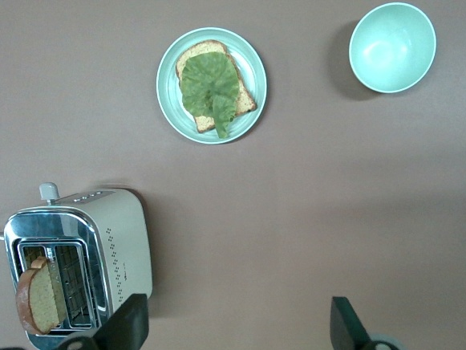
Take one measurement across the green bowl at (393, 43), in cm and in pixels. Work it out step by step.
Actual size: about 13.5 cm
Edge pixels: (349, 47), (435, 47)
Size in the image = 435 - 349 = 86 px
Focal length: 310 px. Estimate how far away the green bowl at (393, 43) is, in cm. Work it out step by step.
Distance = focal length * actual size / size in the image = 310 * 13.5 / 86 = 48.7 cm
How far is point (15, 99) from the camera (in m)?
0.602
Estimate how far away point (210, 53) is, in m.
0.534
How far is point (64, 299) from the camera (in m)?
0.487
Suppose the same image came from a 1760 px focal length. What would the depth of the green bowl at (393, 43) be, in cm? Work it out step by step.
Distance = focal length * actual size / size in the image = 1760 * 13.5 / 86 = 276.3 cm
